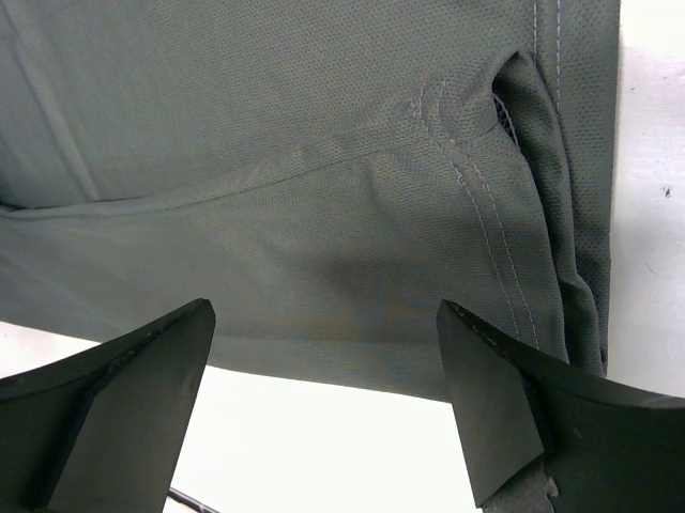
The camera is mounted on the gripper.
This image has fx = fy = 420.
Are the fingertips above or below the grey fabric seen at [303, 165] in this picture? below
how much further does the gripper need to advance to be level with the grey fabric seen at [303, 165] 6.3 centimetres
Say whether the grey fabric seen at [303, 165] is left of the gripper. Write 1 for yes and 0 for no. 1
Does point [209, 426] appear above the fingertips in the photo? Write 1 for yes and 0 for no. 0
